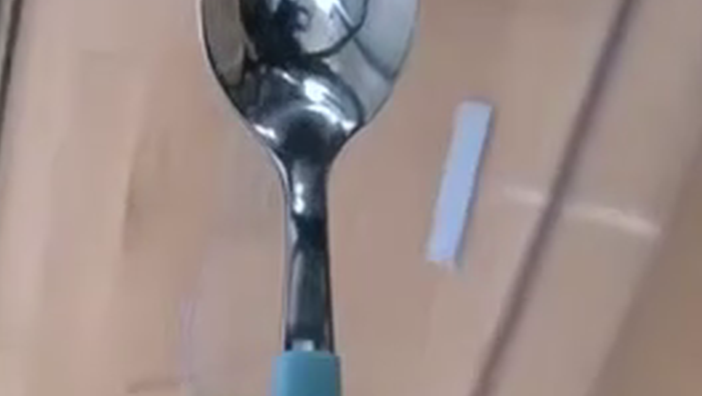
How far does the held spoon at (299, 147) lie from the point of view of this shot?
Somewhere near 11.1 cm.

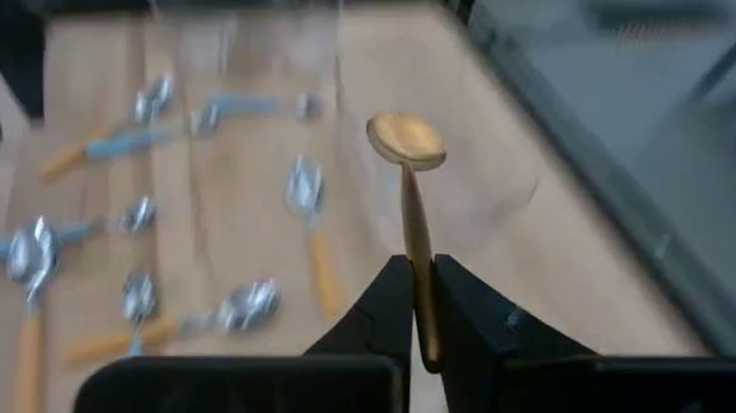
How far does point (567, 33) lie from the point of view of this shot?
Somewhere near 249.1 cm.

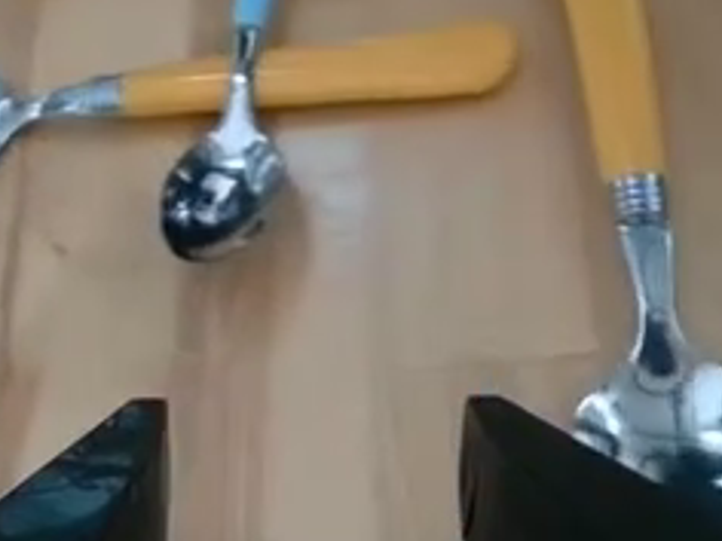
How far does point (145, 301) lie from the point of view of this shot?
Somewhere near 23.5 cm.

